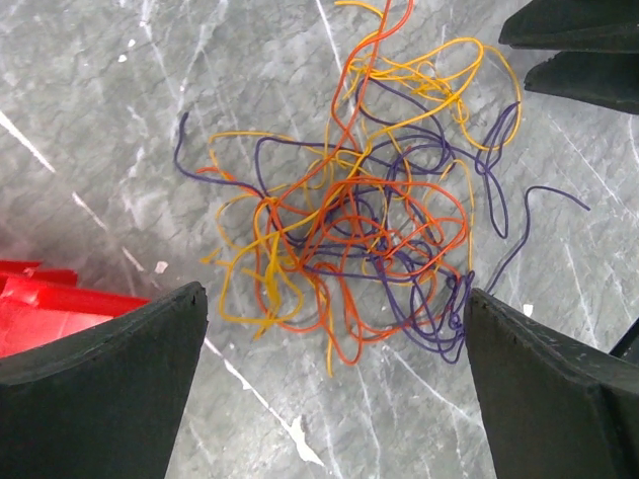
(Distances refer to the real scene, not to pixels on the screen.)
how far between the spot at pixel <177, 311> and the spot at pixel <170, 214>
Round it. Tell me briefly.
Looks like 15 cm.
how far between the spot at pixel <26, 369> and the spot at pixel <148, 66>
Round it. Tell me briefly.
Looks like 23 cm.
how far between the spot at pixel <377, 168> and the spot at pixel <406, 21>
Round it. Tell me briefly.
Looks like 11 cm.
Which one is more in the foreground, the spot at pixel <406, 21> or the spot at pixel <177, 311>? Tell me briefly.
Looks like the spot at pixel <177, 311>.
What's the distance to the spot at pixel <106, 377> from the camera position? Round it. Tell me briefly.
Looks like 9 cm.
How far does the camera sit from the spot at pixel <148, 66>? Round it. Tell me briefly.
26 cm or so.
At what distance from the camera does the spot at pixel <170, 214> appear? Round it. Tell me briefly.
It's 26 cm away.
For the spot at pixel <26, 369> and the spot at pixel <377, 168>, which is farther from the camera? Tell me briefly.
The spot at pixel <377, 168>, by depth.
